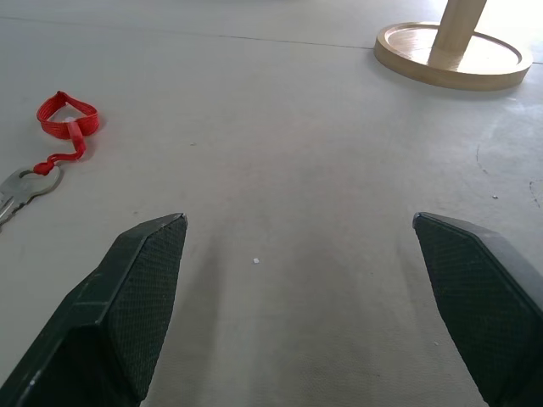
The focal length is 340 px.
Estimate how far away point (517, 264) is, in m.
0.066
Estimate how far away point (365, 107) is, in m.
0.215
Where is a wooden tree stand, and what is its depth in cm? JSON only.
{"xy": [447, 55], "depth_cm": 26.3}
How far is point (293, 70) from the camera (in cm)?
24.9
